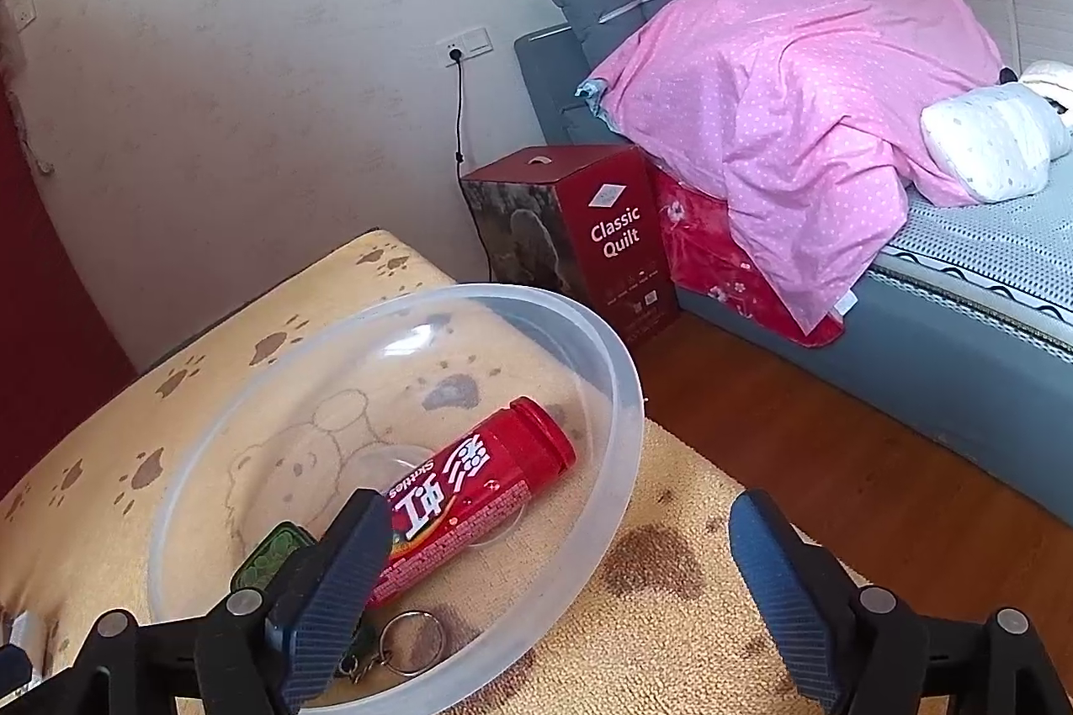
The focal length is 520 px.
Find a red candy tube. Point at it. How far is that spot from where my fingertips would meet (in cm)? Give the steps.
Where the fingertips would meet: pixel (568, 499), depth ≈ 12.9 cm
Red candy tube: pixel (474, 485), depth ≈ 16.4 cm
Forward = object depth - fingertip depth = 16.4 - 12.9 = 3.5 cm
Right of the fingertips ≈ -3.0 cm
Down from the fingertips ≈ 0.6 cm
Straight-line distance = √(forward² + right² + down²) = √(3.5² + (-3.0)² + 0.6²) = 4.6 cm
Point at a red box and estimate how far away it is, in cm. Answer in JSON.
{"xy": [567, 219], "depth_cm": 117.1}
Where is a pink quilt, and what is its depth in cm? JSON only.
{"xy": [782, 87], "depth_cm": 81.7}
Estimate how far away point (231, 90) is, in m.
1.118
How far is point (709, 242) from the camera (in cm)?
120.5
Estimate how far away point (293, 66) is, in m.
1.184
